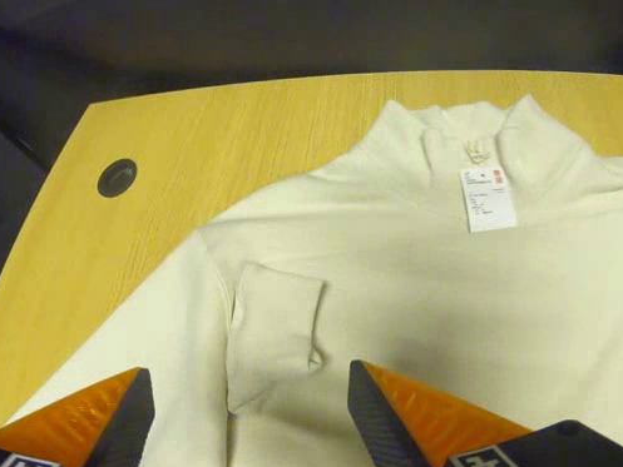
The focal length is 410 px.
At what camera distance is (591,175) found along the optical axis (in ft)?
0.89

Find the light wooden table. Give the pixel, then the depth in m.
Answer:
(147, 230), 0.360 m

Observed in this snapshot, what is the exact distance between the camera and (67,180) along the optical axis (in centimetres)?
42.2

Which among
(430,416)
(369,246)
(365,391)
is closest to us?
(430,416)

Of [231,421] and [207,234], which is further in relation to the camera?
[207,234]

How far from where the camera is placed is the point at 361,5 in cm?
32.5

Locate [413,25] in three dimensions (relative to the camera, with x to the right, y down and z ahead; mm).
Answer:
(109, -226, 339)

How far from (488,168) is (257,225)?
0.20 metres

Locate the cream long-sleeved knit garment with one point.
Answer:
[448,293]

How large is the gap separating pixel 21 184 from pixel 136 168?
1.340 feet

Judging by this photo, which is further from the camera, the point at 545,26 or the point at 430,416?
the point at 545,26

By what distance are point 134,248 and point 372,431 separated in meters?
0.31

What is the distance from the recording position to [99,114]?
1.543 feet

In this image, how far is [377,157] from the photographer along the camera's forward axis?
1.078 feet

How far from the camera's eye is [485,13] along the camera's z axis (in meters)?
0.31

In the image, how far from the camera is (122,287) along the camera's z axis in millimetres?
336

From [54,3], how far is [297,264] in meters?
0.43

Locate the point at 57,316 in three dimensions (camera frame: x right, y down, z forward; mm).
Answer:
(-246, 102, 334)

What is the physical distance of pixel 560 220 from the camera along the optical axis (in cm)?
27.2
